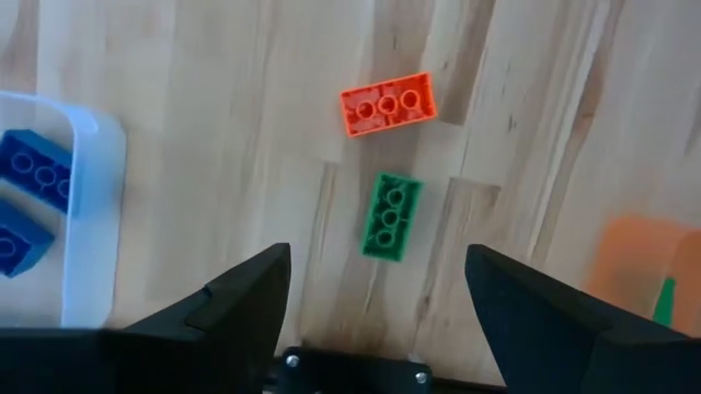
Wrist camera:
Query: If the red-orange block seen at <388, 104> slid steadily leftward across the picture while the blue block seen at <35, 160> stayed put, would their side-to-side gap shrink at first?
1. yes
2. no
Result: 1.
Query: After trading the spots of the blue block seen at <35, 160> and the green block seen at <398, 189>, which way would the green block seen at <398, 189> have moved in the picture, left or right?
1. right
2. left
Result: 2.
